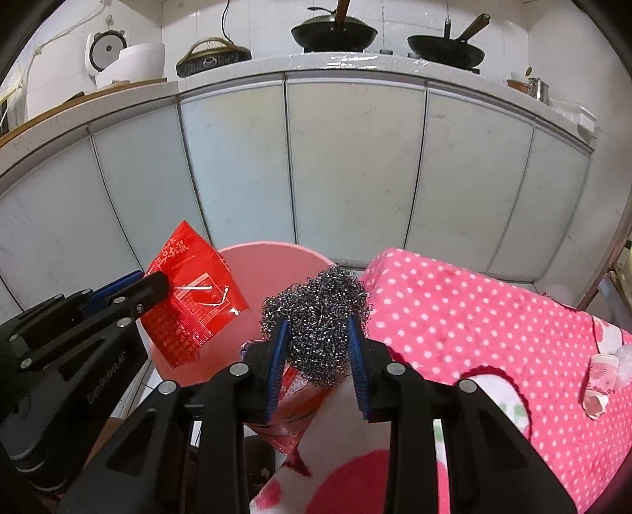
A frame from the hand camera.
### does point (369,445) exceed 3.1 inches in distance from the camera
yes

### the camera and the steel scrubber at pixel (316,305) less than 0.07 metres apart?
no

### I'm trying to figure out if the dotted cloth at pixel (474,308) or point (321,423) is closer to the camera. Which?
point (321,423)

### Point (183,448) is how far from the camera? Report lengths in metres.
0.048 metres

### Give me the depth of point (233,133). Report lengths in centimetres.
66.1 centimetres

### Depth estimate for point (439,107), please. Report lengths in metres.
0.513 metres

